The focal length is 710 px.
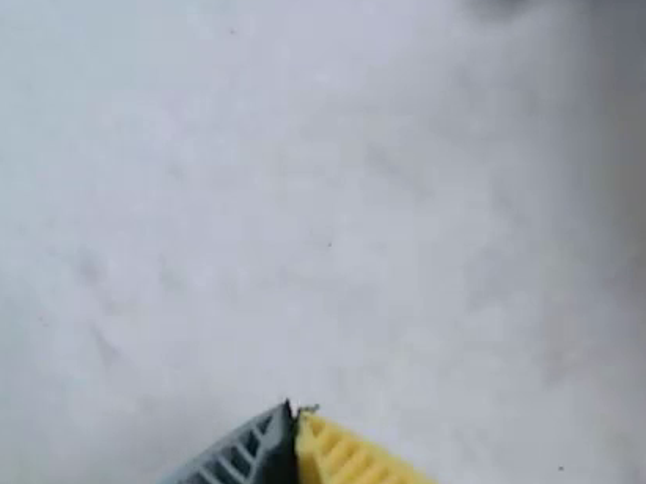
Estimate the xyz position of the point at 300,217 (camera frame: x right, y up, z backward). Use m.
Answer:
(-0.006, 0.006, -0.181)

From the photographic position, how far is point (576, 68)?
18.4 centimetres

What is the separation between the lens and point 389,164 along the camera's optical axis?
18.3cm

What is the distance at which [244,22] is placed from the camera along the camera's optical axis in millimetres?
213

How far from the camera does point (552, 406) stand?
149 mm

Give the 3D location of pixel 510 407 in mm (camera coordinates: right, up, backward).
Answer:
(40, -36, -151)

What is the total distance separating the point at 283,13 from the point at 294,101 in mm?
31

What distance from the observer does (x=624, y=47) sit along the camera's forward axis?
0.184 meters

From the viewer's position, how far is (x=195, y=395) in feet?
0.540

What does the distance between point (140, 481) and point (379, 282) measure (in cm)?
7.2

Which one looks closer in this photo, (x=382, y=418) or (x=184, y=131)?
(x=382, y=418)

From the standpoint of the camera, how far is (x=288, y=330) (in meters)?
0.168

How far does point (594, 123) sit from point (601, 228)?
29mm

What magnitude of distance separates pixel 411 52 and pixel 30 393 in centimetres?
13.2

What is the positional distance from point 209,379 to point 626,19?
14.0 cm

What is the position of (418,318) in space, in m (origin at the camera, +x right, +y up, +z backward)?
(0.022, -0.018, -0.163)

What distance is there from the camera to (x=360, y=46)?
0.201 meters

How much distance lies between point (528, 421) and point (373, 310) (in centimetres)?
4.3

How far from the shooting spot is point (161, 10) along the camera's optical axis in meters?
0.222

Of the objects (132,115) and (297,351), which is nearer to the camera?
(297,351)
